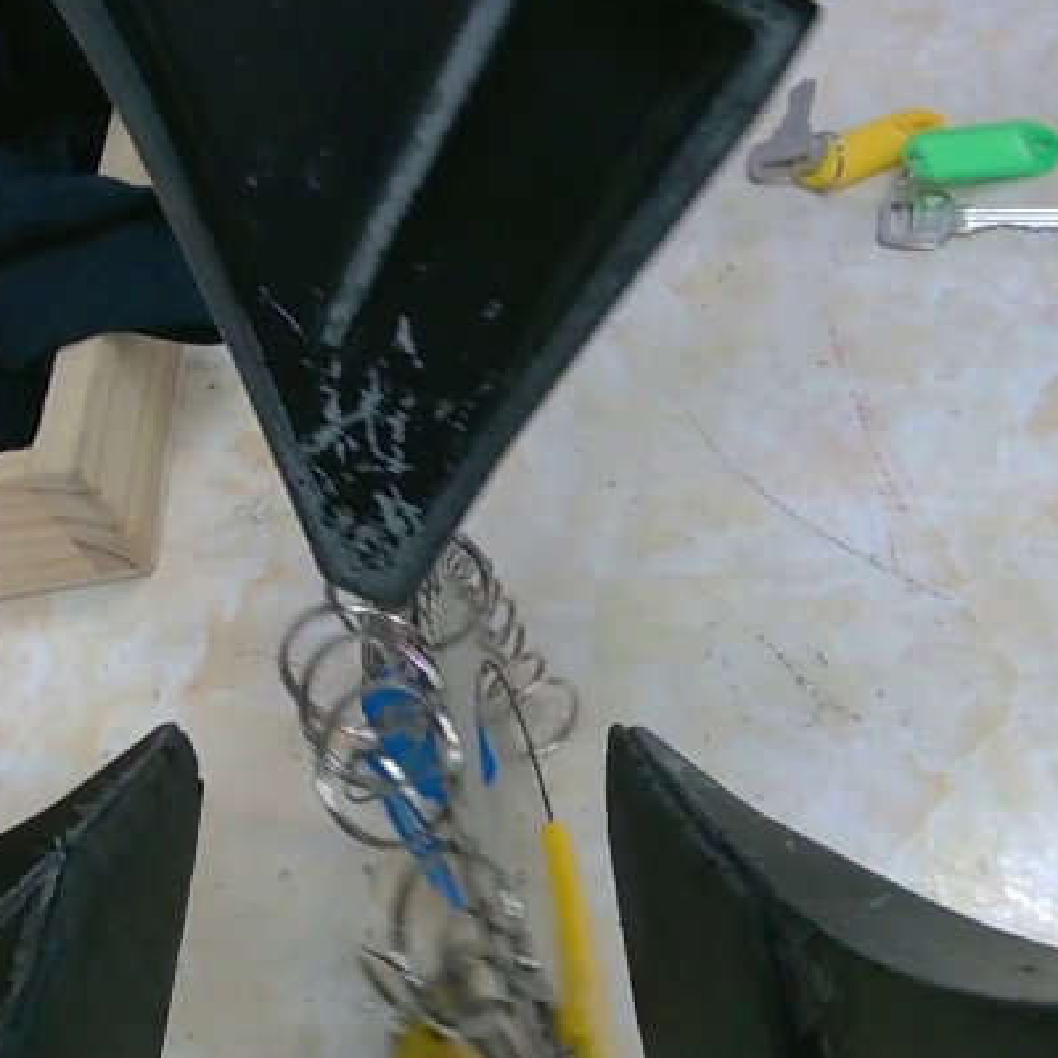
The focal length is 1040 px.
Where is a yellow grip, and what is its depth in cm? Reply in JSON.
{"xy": [863, 152], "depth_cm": 33.2}
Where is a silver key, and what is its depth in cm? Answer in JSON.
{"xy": [921, 218], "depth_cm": 31.6}
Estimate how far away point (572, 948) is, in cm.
23.5
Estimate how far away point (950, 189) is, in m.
0.318
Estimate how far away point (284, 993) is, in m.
0.247
